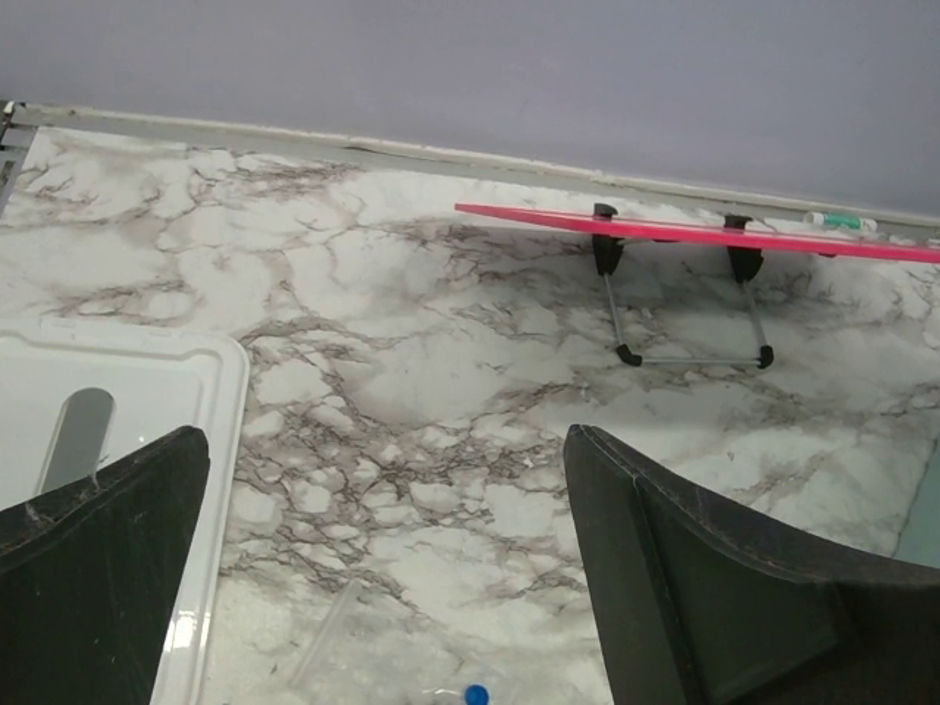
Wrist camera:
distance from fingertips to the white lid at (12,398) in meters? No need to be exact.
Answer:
0.42
